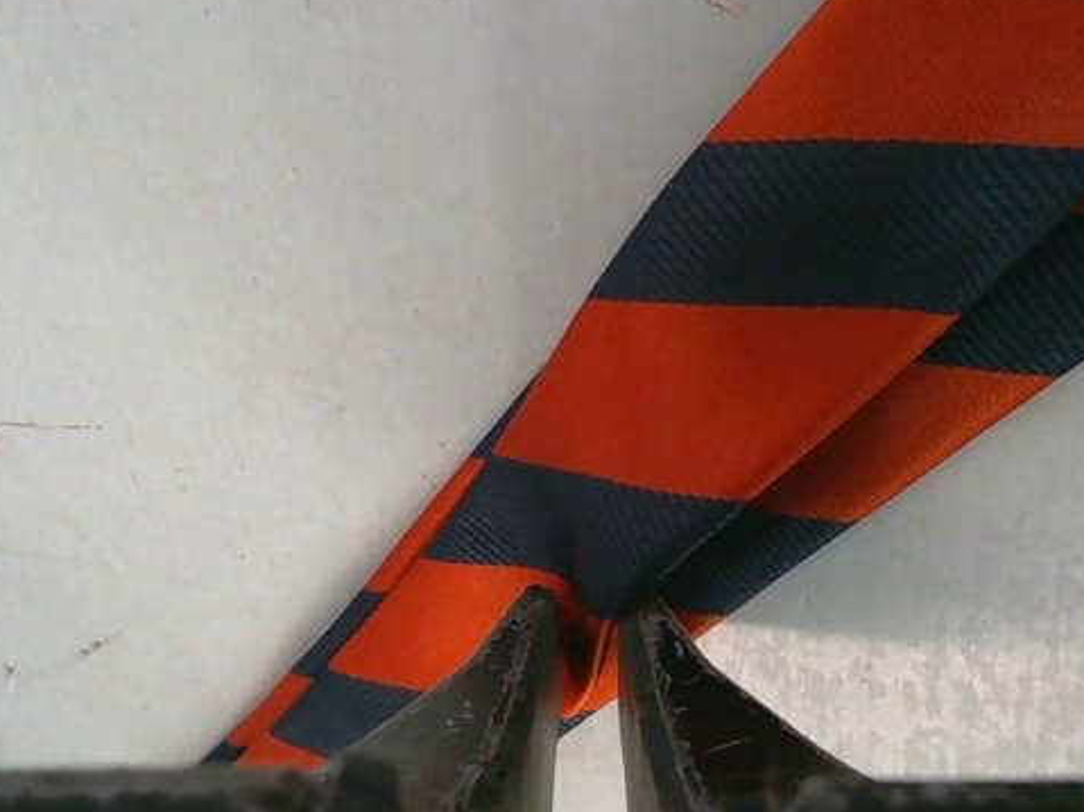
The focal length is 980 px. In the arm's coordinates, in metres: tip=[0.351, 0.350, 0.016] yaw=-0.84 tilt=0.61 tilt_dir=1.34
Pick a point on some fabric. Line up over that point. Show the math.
Fabric: at (1037, 121)
Going straight down, the gripper lands at: (584, 611)
Gap right in the picture ~ 0.054 m
Gap up in the picture ~ 0.070 m
Picture right, in the arm's axes = (cos(yaw), sin(yaw)) = (cos(-0.84), sin(-0.84)) = (0.667, -0.745)
Picture up, in the arm's axes = (-sin(yaw), cos(yaw)) = (0.745, 0.667)
Move = gap right * picture right + gap up * picture up = 0.054 * (0.667, -0.745) + 0.070 * (0.745, 0.667) = (0.088, 0.006) m
Target = tip + move = (0.351, 0.350) + (0.088, 0.006) = (0.439, 0.356) m
Length of the move = sqrt(0.088**2 + 0.006**2) = 0.088 m
Lined up already (within 0.02 m)? 0.088 >= 0.02, so no
